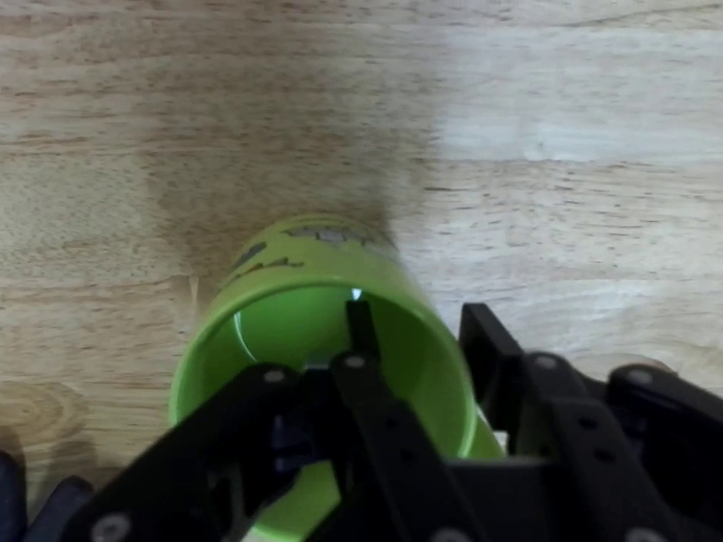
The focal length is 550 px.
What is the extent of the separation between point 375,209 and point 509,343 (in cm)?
10.6

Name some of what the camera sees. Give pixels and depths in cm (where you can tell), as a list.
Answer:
- table [59,113]: 21.0 cm
- handle [486,445]
- green mug [285,330]: 24.2 cm

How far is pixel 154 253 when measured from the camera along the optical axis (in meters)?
0.229

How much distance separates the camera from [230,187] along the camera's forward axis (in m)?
0.224

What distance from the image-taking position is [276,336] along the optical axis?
242 millimetres

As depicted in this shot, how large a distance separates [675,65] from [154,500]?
0.242 m

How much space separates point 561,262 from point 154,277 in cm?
17.6

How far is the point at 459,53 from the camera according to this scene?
21.9cm

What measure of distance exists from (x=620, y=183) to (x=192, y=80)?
0.180 metres

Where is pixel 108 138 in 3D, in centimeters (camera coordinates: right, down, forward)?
(-10.1, -5.3, 21.4)

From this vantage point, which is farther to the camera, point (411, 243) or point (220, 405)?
point (411, 243)

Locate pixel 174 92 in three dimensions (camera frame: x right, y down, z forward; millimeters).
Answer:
(-74, -70, 212)

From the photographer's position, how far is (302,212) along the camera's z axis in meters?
0.230

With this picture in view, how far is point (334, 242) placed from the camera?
0.178 metres

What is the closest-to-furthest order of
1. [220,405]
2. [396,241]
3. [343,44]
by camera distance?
[220,405] → [343,44] → [396,241]

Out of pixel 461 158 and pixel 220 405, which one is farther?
pixel 461 158

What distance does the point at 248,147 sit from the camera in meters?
0.221

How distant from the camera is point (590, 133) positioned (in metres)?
0.233
